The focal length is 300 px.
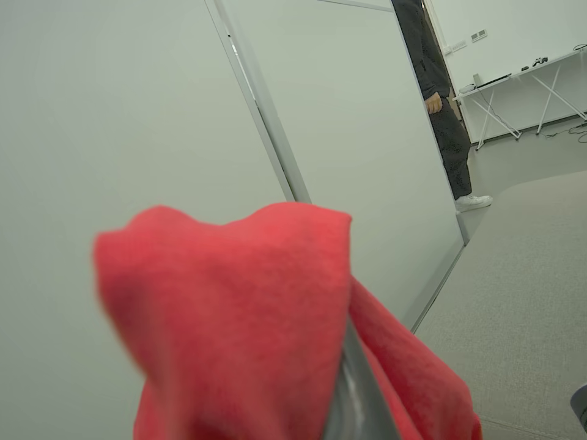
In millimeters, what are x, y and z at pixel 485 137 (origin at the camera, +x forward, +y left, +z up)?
(3567, -2291, 989)

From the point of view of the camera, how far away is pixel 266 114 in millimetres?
704

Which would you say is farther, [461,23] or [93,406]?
[461,23]

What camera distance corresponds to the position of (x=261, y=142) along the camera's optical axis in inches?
26.72

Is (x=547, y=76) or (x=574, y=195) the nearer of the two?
(x=574, y=195)

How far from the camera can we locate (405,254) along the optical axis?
109.4 cm

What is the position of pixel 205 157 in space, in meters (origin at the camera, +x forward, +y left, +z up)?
(0.583, 0.174, 0.125)

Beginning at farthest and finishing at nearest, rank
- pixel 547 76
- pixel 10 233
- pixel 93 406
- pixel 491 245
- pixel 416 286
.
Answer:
pixel 547 76 > pixel 416 286 > pixel 491 245 > pixel 93 406 > pixel 10 233

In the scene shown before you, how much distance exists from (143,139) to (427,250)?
110.7cm

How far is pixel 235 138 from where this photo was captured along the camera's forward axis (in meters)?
0.634

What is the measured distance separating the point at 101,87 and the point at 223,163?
24.9 centimetres

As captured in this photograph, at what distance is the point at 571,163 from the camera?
2131 millimetres

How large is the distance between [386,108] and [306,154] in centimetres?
50.6

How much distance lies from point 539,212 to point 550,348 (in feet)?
1.791

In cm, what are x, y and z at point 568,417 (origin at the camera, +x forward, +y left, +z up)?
(38.3, -35.7, -25.7)

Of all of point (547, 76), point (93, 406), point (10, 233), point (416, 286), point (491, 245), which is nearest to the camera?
point (10, 233)

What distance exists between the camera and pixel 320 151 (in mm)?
831

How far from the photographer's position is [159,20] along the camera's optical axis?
0.528 meters

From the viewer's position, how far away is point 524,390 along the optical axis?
1.427 feet

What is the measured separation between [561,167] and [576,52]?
1362 millimetres

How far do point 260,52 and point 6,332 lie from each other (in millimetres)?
721

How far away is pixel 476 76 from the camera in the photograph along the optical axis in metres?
3.204

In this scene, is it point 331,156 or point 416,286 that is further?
point 416,286
